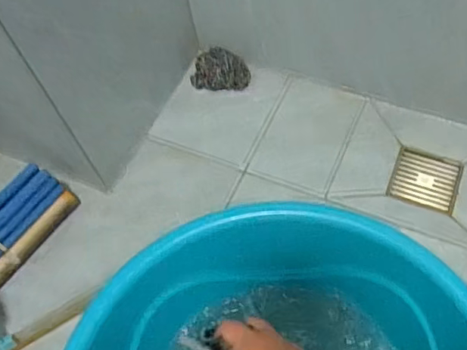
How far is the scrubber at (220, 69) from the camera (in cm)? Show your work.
Edge pixels: (190, 76), (251, 76)
Real span ≈ 11.0 cm
Span in the image = 251 - 190 = 61 px
Focal length ≈ 490 px
Depth = focal length * real span / span in the image = 490 * 11.0 / 61 = 88.4 cm
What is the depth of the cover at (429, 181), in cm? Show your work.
Edge pixels: (392, 170), (458, 190)
Real span ≈ 11.0 cm
Span in the image = sqrt((458 - 392)^2 + (190 - 170)^2) = 69 px
Depth = focal length * real span / span in the image = 490 * 11.0 / 69 = 78.1 cm
